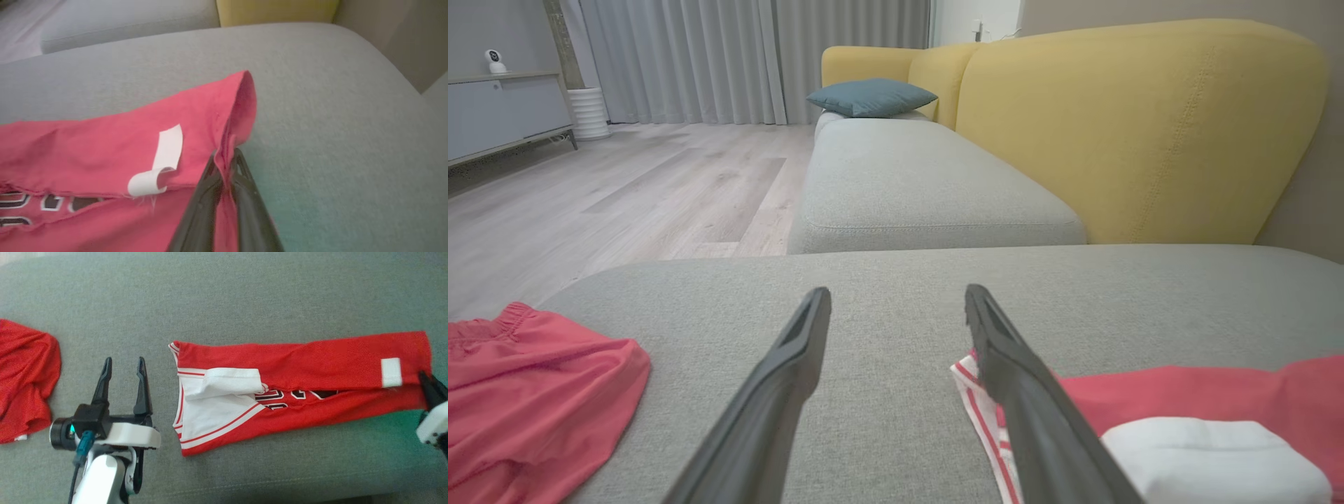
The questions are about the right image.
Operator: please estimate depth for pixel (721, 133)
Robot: Depth: 294.3 centimetres.
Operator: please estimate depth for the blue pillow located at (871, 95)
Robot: Depth: 155.8 centimetres.
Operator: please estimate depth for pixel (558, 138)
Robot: Depth: 245.1 centimetres.
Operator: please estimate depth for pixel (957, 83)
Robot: Depth: 150.9 centimetres.
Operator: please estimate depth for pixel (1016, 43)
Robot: Depth: 109.0 centimetres.
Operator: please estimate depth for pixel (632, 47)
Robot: Depth: 293.2 centimetres.
